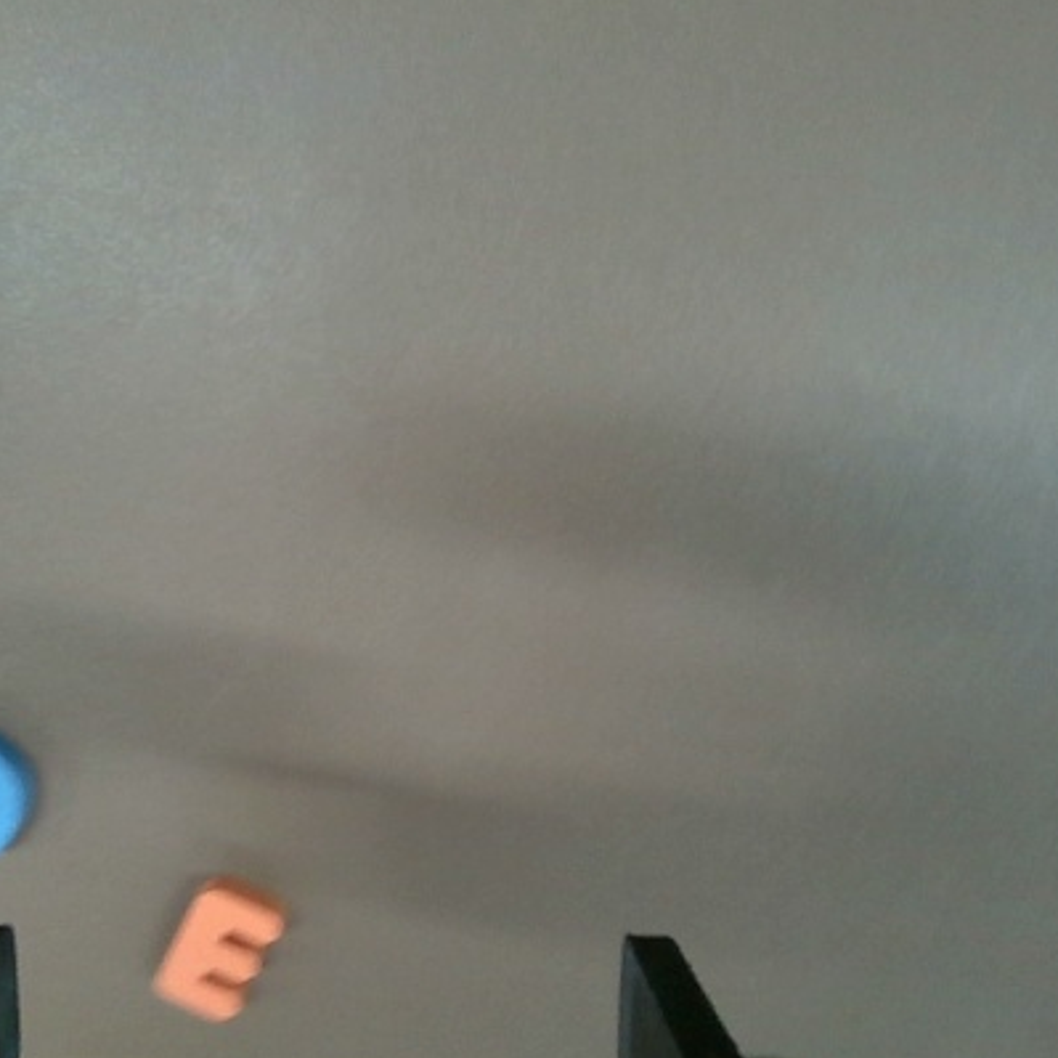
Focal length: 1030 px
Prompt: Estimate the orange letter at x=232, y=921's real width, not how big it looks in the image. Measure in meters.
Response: ~0.021 m

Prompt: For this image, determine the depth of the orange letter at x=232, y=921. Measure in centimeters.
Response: ~23.9 cm

